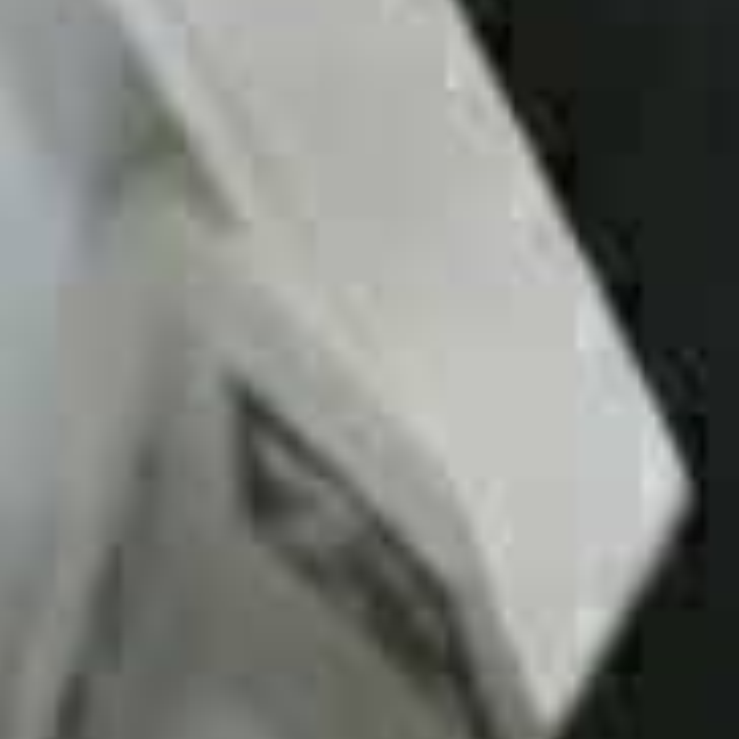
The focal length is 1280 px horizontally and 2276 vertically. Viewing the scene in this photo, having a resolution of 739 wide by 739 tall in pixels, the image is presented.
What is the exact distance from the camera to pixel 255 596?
79mm

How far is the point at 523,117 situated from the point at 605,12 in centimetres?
1.3

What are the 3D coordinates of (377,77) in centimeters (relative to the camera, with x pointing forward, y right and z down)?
(13.1, 0.1, -1.7)

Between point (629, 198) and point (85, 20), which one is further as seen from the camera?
point (629, 198)

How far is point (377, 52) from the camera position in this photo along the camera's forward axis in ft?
0.43

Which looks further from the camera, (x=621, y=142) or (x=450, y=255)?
(x=621, y=142)

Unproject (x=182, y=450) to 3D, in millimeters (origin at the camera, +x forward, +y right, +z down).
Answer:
(88, -13, 3)

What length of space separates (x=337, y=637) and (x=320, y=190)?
2.07 inches

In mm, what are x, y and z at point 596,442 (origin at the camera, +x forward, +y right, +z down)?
(146, 25, 4)

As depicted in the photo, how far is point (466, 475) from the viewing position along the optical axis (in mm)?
143

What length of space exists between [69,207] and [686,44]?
0.08 m

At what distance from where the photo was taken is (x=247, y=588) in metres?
0.08

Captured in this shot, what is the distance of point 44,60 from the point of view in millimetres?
148

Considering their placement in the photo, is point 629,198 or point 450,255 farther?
point 629,198

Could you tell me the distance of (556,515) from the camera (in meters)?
0.15

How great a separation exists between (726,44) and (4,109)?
0.304ft

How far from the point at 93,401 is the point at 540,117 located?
6.4cm

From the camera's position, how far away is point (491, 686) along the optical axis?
97 millimetres

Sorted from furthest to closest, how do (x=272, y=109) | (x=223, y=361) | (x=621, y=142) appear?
(x=621, y=142) → (x=272, y=109) → (x=223, y=361)

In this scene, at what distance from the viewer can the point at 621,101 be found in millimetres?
170

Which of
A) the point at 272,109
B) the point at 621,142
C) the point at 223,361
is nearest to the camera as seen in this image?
the point at 223,361

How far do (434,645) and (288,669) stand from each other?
0.02 metres

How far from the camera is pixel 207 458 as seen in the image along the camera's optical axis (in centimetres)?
8.9
